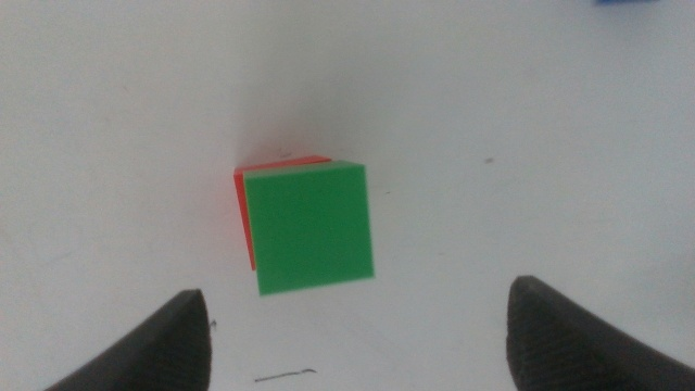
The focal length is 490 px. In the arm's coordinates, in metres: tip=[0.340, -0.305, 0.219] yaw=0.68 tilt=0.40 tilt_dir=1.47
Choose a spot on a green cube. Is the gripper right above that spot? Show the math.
Green cube: pixel (311, 226)
Where the gripper would land: (308, 265)
Offset right in the image ≈ 0.001 m
Offset up in the image ≈ 0.016 m
Image right, in the arm's axes = (cos(yaw), sin(yaw)) = (cos(0.68), sin(0.68)) = (0.778, 0.629)
Image up, in the arm's axes = (-sin(yaw), cos(yaw)) = (-0.629, 0.778)
Move = offset right × image right + offset up × image up = 0.001 × (0.778, 0.629) + 0.016 × (-0.629, 0.778) = (-0.009, 0.013) m
Goal = tip + move = (0.340, -0.305) + (-0.009, 0.013) = (0.331, -0.292) m
Length of the move = √((-0.009)² + 0.013²) = 0.016 m
Lined up (within 0.02 m)? 0.016 < 0.02, so yes
